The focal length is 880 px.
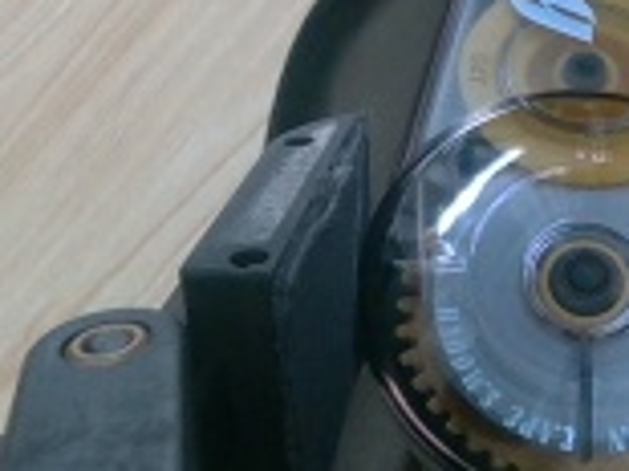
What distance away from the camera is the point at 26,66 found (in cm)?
25.8

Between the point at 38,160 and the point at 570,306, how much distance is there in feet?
0.62

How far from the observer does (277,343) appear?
0.07 m

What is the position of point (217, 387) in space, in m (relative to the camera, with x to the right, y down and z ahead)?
(-0.007, 0.012, 0.074)

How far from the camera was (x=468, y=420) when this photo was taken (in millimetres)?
82

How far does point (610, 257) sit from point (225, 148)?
157 mm

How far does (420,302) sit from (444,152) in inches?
0.59

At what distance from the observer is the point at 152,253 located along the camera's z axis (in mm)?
222

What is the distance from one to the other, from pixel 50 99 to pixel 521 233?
19.2cm

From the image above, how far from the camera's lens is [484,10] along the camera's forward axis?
0.09 meters

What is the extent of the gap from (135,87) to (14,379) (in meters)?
0.08

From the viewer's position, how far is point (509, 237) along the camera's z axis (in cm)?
8.4

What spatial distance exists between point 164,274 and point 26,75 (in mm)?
78

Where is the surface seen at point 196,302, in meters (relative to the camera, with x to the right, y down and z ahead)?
(-0.009, 0.005, 0.073)

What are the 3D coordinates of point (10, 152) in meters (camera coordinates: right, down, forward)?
(-0.076, -0.022, 0.247)

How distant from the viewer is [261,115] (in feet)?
0.75

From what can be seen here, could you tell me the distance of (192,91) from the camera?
0.24 metres

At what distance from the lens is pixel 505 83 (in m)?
0.09
